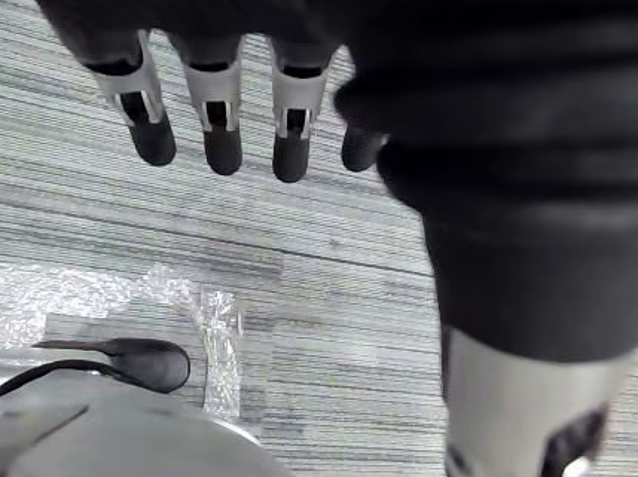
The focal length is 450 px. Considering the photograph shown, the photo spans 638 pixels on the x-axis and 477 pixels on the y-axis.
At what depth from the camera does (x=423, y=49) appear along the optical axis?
47 mm

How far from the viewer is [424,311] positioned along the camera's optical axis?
68.7 cm

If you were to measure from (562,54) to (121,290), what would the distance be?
560 millimetres

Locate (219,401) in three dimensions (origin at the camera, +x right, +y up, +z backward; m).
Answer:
(-0.128, -0.208, -0.558)

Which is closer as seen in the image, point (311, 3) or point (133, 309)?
point (311, 3)

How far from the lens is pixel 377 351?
0.652 metres

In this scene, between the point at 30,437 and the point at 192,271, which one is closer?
the point at 30,437

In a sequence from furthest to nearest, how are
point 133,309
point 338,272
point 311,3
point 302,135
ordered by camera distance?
point 338,272
point 133,309
point 302,135
point 311,3

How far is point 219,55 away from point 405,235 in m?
0.597

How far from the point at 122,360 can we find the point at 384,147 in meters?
0.507

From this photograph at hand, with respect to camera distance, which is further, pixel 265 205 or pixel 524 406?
pixel 265 205

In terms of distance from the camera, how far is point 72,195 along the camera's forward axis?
0.525 meters

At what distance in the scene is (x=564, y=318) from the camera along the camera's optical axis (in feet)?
0.178

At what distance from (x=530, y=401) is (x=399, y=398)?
0.634 meters

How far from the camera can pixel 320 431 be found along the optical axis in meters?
0.608

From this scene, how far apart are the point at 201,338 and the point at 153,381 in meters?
0.080

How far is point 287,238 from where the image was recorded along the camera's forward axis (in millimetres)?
621

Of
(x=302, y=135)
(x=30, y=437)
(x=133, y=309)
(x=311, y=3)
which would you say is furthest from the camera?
(x=133, y=309)

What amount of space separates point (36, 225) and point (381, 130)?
0.565 metres

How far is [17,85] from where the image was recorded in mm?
519

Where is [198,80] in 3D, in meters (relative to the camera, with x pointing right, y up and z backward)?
(-0.039, 0.050, -0.141)

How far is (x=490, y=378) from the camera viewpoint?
0.066m

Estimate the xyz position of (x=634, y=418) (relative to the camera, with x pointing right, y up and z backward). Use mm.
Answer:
(558, -321, -844)
